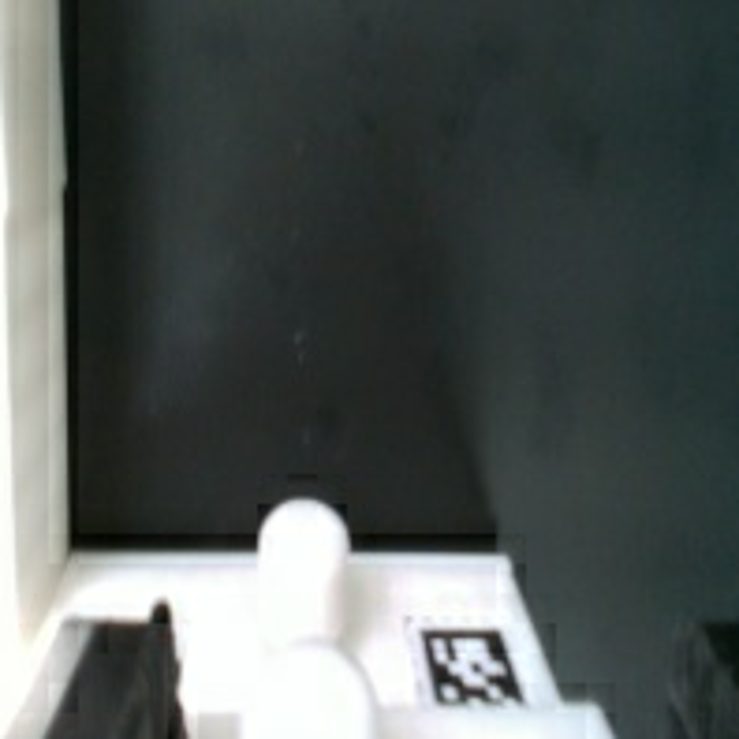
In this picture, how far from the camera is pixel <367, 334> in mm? 153 millimeters
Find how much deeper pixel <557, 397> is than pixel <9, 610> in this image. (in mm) 37 millimeters
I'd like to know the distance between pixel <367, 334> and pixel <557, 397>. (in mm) 54 millimeters
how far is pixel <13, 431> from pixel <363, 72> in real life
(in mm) 88 millimeters
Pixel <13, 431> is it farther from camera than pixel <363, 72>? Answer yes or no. no
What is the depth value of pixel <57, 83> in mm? 134 millimeters
